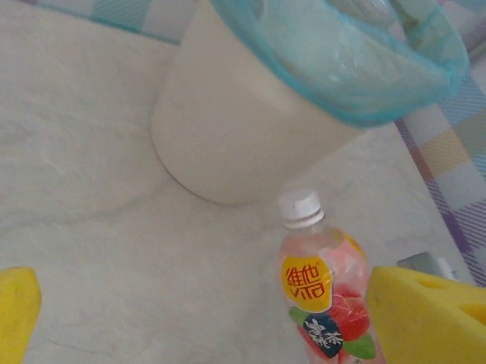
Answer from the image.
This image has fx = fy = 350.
**is the robot hand on the right or left of the white cap located at (302, 210) in this shot?**
left

**Would the bottle located at (323, 263) need to be nudged right or left to be horizontally centred in the image?**
left

**Does 20 cm of forward motion undershoot the white cap located at (302, 210), in terms of where the gripper's fingertips end up? Yes or no?**
no

